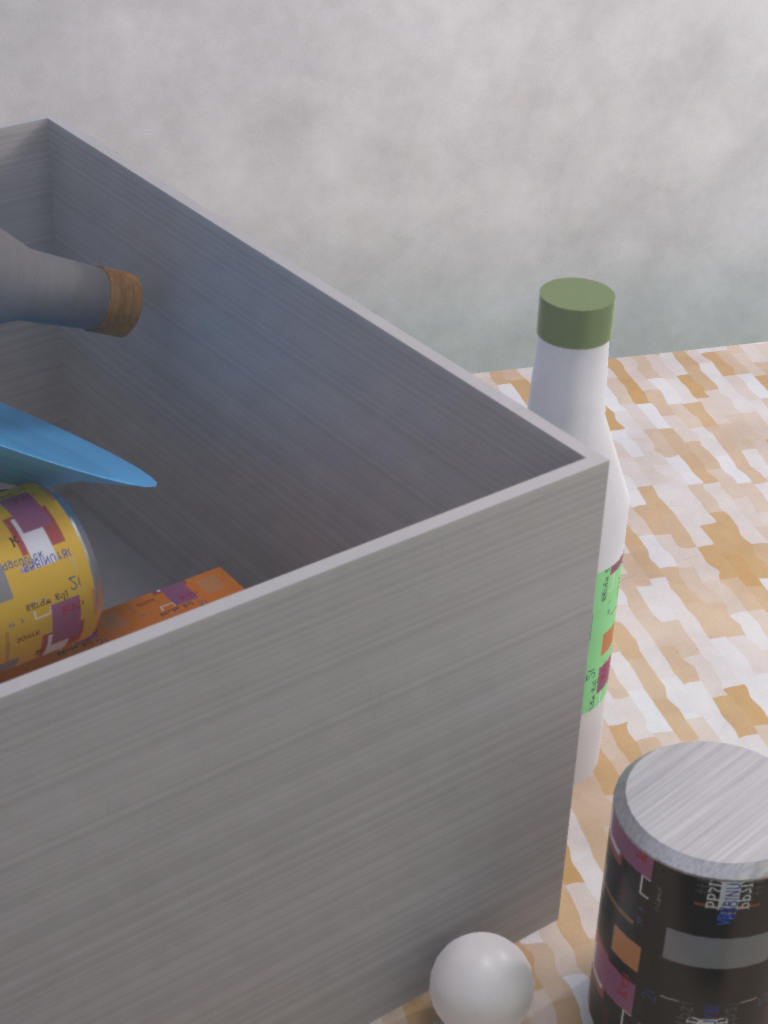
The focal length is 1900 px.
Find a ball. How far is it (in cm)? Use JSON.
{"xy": [481, 981], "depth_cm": 70.4}
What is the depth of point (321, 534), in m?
0.83
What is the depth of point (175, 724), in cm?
59.0
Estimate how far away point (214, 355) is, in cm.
86.0
